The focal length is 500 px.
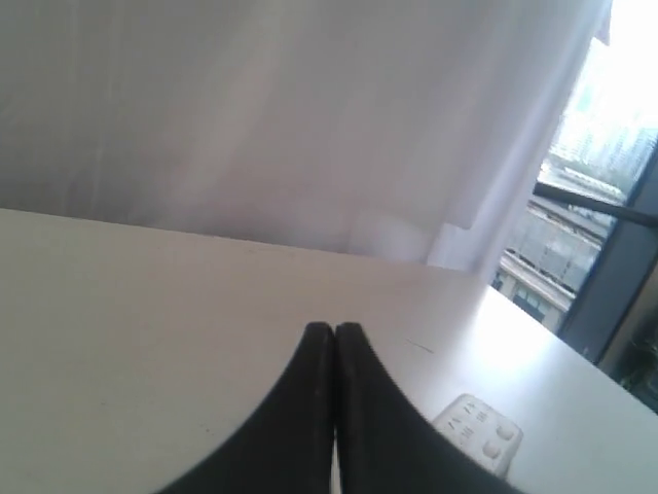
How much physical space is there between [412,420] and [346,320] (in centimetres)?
61.4

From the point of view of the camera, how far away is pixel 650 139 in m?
1.995

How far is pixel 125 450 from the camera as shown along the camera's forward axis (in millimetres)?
355

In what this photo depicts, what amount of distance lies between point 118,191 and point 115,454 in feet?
1.534

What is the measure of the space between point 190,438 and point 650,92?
218.1cm

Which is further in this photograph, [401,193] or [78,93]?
[401,193]

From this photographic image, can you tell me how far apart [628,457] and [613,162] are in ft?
5.929

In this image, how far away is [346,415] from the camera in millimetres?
82

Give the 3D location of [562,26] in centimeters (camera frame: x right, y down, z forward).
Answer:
(41.0, -34.5, 89.1)

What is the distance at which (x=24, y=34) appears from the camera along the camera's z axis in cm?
60.4

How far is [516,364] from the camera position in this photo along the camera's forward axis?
29.58 inches

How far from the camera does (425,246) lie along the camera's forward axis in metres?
1.043

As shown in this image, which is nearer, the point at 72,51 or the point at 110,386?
the point at 110,386

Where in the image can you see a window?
[601,197]

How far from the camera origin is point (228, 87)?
2.379ft

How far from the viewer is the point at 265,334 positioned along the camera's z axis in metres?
0.569

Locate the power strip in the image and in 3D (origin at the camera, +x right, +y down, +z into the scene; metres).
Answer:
(478, 433), at (0.131, 0.181, 0.442)

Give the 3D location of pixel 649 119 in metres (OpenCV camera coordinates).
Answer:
(1.258, -0.408, 1.998)

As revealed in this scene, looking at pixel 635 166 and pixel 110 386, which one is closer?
pixel 110 386
